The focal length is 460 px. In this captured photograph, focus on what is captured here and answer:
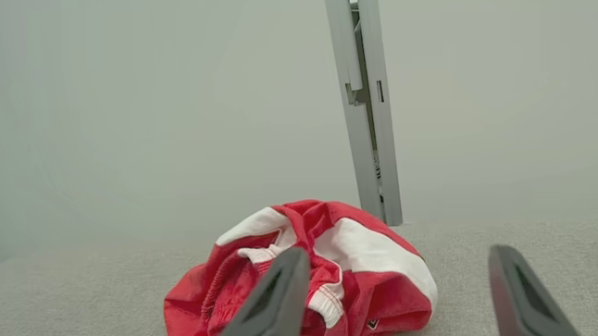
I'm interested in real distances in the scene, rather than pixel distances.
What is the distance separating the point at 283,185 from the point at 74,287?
0.432 m

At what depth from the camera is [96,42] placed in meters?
0.926

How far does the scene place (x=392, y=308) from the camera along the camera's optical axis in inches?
11.16

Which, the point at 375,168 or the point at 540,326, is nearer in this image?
the point at 540,326

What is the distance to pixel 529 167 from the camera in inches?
28.62

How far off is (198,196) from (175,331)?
0.615 metres

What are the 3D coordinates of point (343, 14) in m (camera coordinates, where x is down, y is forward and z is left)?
(-0.245, 0.763, -0.075)

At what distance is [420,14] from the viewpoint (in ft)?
2.357

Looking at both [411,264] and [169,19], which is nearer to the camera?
[411,264]

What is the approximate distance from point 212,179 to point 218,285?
616 mm

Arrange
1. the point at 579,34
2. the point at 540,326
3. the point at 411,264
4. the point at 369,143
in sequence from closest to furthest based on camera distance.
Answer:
the point at 540,326 → the point at 411,264 → the point at 579,34 → the point at 369,143

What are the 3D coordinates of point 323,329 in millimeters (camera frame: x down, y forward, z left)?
(102, 281, -15)

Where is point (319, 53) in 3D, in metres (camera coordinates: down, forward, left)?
(-0.190, 0.793, -0.038)

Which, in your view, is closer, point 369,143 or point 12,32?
point 369,143

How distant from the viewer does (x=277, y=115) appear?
85.3cm

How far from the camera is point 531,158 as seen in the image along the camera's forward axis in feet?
2.365

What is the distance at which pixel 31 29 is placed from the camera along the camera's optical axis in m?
0.963

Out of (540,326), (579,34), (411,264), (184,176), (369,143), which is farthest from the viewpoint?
(184,176)

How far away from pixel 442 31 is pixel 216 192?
52.4cm

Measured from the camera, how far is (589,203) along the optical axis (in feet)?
2.324

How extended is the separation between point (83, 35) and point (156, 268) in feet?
1.892

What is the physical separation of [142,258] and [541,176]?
0.621 meters

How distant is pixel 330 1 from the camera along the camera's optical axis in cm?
76.2
